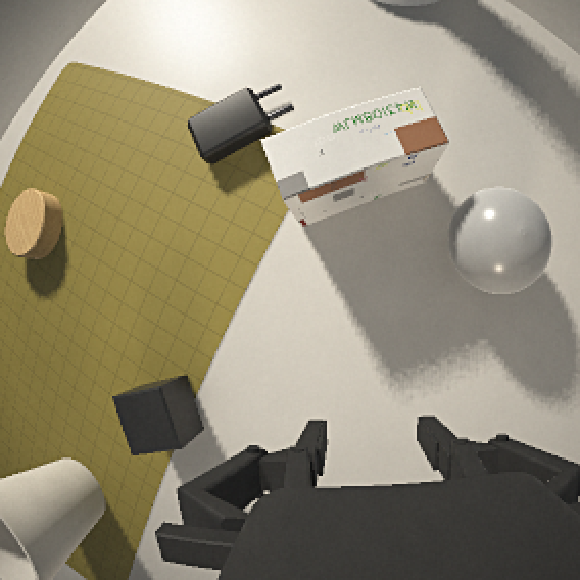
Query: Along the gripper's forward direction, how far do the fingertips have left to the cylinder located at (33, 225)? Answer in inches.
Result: 1.4 in
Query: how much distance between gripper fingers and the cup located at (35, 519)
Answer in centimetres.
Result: 21.1 cm
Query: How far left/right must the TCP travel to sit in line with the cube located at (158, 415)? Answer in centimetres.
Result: left: 11.4 cm
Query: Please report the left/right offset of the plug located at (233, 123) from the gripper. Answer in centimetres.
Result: left: 7.8 cm
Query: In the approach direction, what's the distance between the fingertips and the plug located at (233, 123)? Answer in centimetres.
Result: 3.7 cm
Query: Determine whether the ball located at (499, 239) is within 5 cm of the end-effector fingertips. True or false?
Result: false
